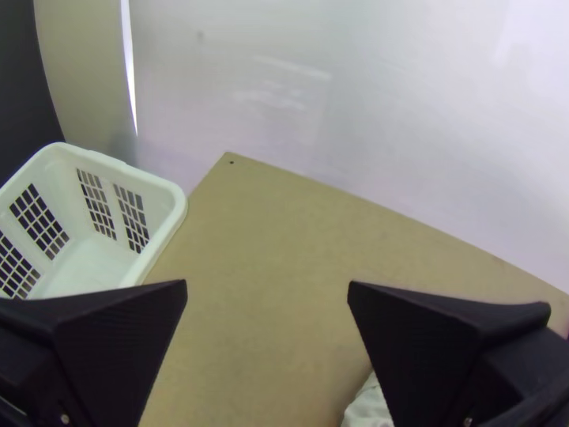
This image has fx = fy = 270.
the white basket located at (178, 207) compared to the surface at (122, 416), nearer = the surface at (122, 416)
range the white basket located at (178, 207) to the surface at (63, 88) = 34 inches
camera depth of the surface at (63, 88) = 27 inches
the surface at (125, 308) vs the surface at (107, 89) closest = the surface at (125, 308)
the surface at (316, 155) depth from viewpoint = 23 inches
